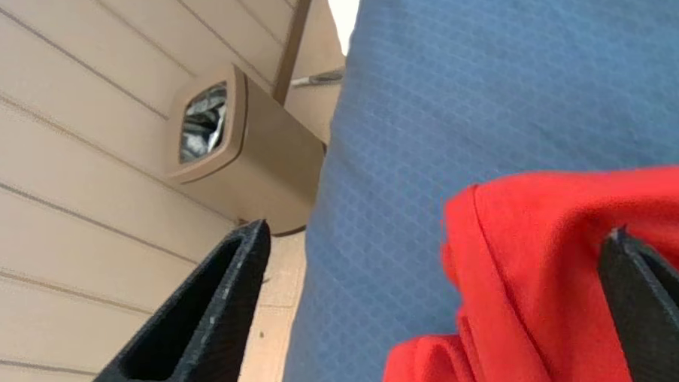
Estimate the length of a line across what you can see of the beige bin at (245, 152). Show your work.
Actual span ≈ 24.7 cm
Endpoints: (208, 205), (279, 104)
Span in pixels = √((279 − 208)² + (205 − 104)²) = 123 px
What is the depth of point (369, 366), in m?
0.233
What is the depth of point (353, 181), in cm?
27.4
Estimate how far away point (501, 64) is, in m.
0.231
